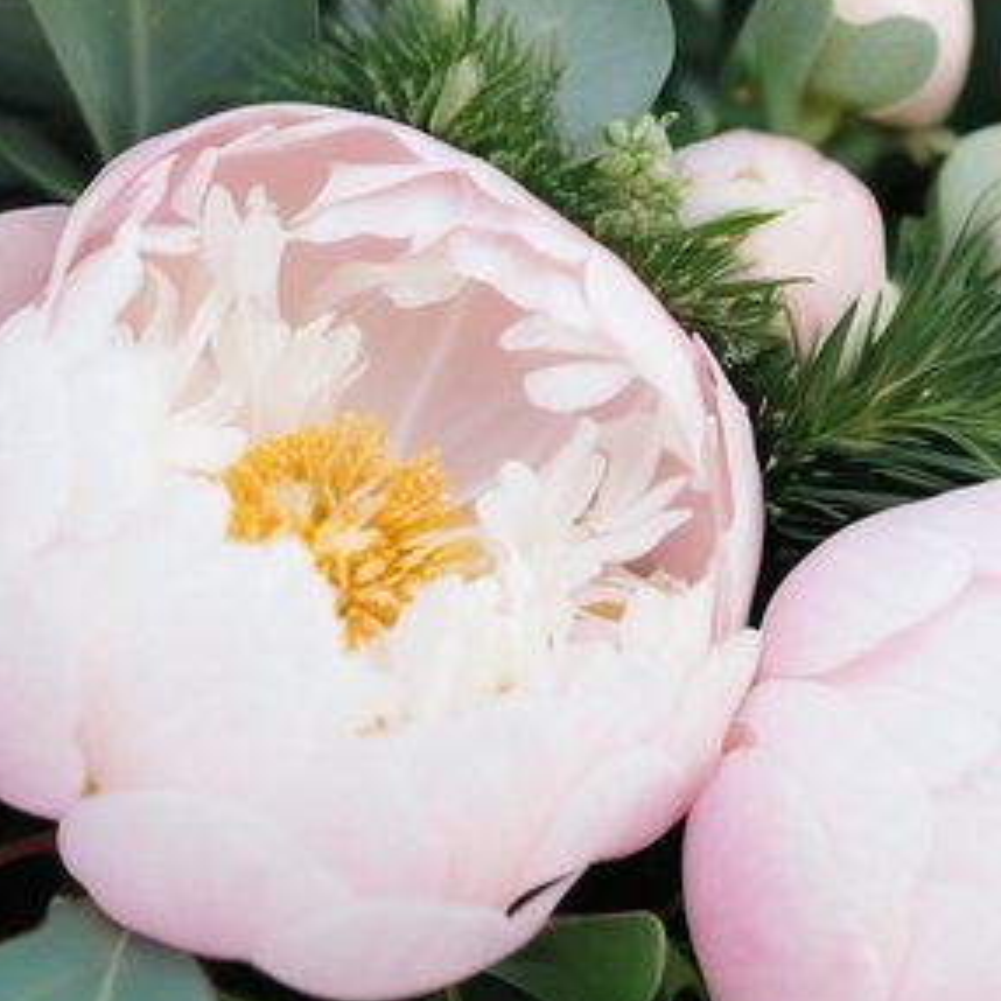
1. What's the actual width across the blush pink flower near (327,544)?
About 3.8 inches.
